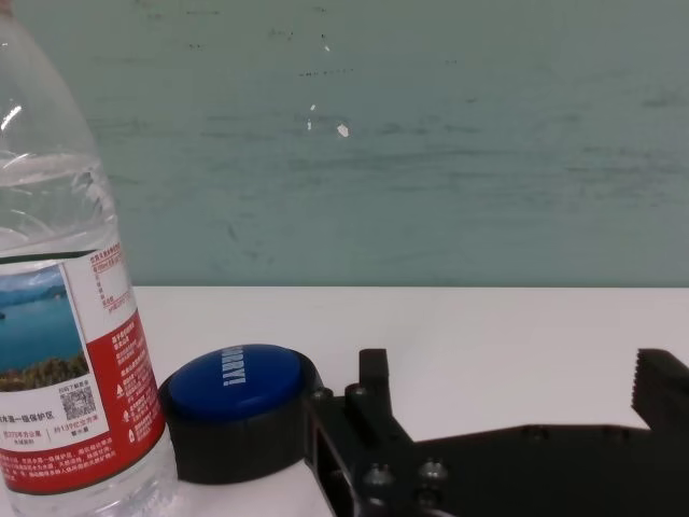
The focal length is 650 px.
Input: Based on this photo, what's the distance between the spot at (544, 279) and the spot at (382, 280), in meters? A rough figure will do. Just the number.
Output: 0.12
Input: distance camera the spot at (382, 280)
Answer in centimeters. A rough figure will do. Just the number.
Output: 52
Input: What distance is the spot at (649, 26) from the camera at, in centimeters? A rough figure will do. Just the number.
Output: 41
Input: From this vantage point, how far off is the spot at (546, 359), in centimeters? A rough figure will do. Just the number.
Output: 38
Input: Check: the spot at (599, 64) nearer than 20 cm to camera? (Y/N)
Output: N.
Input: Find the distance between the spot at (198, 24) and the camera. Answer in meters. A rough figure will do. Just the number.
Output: 0.49
